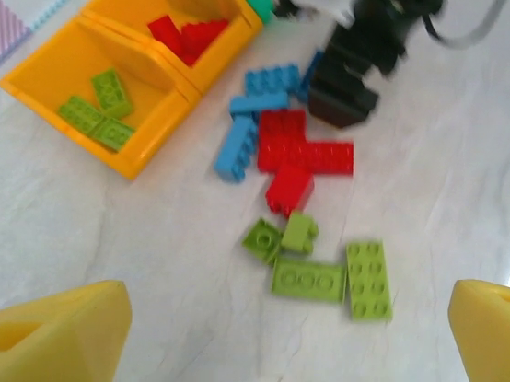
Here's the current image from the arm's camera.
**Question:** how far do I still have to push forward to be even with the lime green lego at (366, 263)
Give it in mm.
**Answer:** About 168 millimeters.

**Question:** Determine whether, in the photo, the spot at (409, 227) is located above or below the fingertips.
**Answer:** In the photo, the spot at (409, 227) is above the fingertips.

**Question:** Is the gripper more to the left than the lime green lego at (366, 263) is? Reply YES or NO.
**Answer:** YES

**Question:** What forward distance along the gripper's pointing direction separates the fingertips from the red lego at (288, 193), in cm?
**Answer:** 21.6 centimeters forward.

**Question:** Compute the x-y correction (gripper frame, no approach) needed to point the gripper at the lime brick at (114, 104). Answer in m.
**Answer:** To center the lime brick at (114, 104) on the tool axis, the gripper moves 0.202 meters left and 0.051 meters down.

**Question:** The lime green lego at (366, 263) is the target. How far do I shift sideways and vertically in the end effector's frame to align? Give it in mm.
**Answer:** Move the gripper 67 millimeters right and 137 millimeters down.

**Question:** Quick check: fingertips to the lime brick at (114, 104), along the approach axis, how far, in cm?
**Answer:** Approx. 34.2 centimeters.

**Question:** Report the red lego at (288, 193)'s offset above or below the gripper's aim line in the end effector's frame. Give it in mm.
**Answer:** In the tool frame, the vertical correction needed to align with the red lego at (288, 193) is 97 millimeters down.

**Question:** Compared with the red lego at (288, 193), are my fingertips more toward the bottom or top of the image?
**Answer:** The fingertips are closer to the bottom edge than the red lego at (288, 193).

